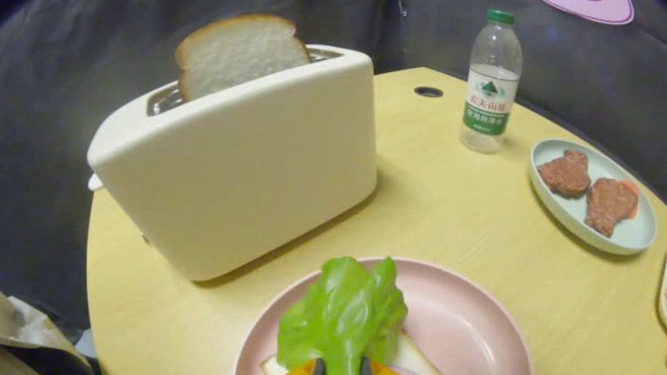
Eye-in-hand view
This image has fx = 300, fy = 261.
Prompt: Could you estimate how far the pink plate at (478, 334) is from the camera?
Response: Approximately 17.3 centimetres.

Prompt: Which would the camera see as farther away: the bread at (428, 366) or the cream toaster at (243, 163)?
Response: The cream toaster, it's more distant.

Prompt: How far are the cream toaster at (243, 163) and the pink plate at (478, 334) from each other?
Response: Close to 21.9 centimetres.

Prompt: How much is the distance from the spot at pixel (135, 118) to the leafy greens at (342, 321)?
Response: Somewhere around 19.8 centimetres.

Prompt: How far is the tabletop at (180, 334) from me, looking through this camera?
Response: I'd say 21.0 centimetres.

Prompt: Nearer to camera: the leafy greens at (342, 321), or the spot at pixel (261, 176)?
Response: The nearer one is the leafy greens at (342, 321).

Prompt: Work out how far the spot at pixel (493, 309) is from the camera's viewpoint.
Response: It's roughly 17.2 centimetres from the lens.

